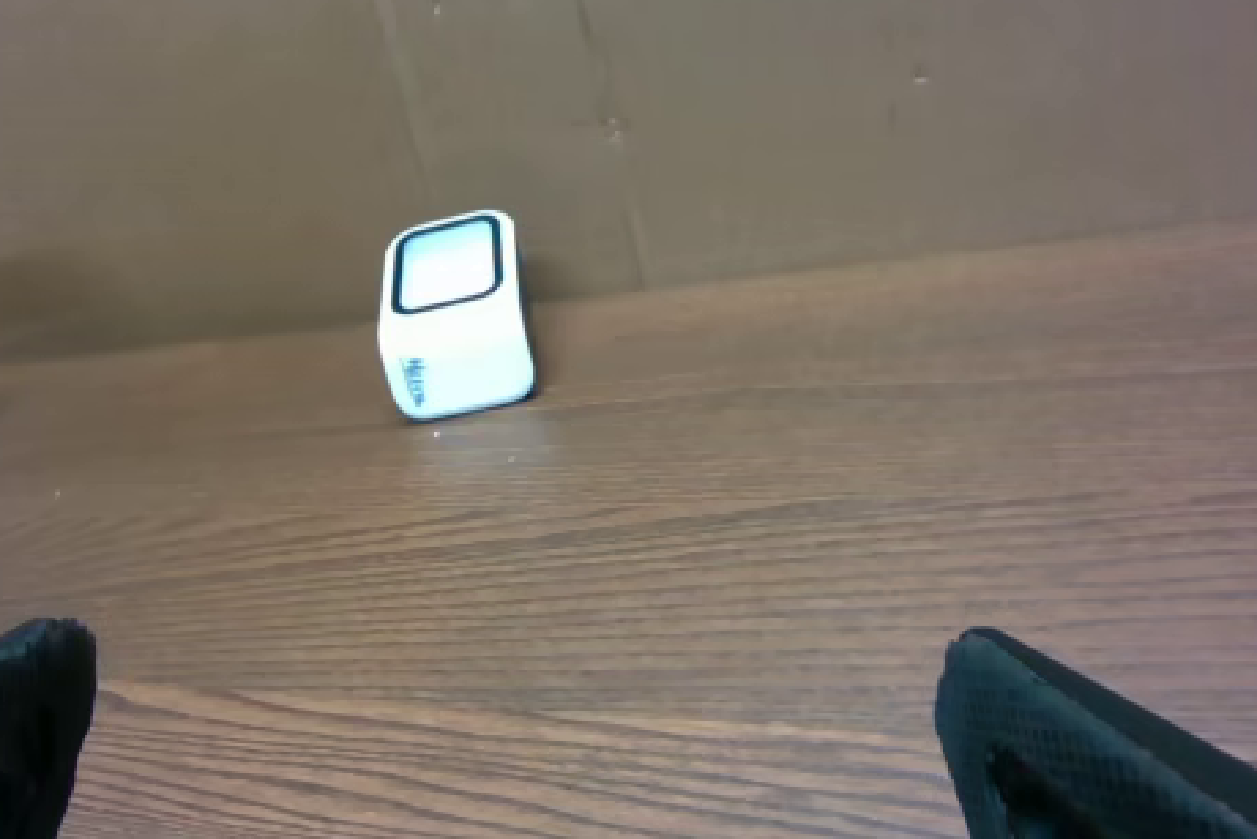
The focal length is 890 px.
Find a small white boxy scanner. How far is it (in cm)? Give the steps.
Position in the image: (457, 356)
Edges: (381, 326), (522, 306)
Span in the image = sqrt((522 - 381)^2 + (326 - 306)^2) = 142 px
Actual span: about 8.7 cm
Depth = focal length * actual span / span in the image = 890 * 8.7 / 142 = 54.5 cm
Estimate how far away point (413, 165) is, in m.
0.668
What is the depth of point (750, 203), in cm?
60.4
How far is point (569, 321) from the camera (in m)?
0.640
